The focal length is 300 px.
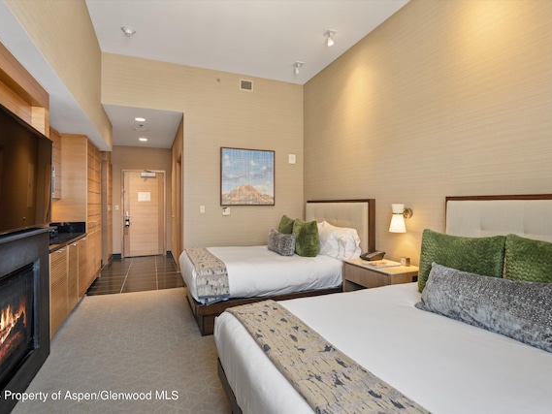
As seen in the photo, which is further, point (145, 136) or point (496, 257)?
point (145, 136)

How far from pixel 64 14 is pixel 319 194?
11.8 feet

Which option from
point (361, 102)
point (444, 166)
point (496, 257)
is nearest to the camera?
point (496, 257)

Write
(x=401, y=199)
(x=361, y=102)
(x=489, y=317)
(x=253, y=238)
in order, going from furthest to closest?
(x=253, y=238) → (x=361, y=102) → (x=401, y=199) → (x=489, y=317)

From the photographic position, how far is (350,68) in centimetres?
398

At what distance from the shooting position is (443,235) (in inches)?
86.9

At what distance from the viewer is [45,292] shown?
2460mm

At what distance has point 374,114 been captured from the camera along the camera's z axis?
11.6 feet

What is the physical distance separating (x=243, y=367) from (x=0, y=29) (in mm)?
2296

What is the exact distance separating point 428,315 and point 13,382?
2.65 m

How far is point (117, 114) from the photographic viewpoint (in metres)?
4.67

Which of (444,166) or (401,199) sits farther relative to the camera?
(401,199)

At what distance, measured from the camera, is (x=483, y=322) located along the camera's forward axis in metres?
1.58

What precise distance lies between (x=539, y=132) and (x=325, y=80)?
10.1 feet

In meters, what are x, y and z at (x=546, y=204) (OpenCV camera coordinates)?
(1.72, -0.02, 1.89)

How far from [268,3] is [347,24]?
1.01 m

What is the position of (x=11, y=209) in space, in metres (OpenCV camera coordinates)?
(-1.66, 0.02, 1.85)

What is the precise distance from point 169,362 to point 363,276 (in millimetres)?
1952

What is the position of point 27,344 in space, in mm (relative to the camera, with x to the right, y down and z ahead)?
(-1882, 1044, 2247)

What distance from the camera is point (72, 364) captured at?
7.93 ft

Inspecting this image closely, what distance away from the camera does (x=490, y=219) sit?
2220mm

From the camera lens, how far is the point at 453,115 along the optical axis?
2624 mm
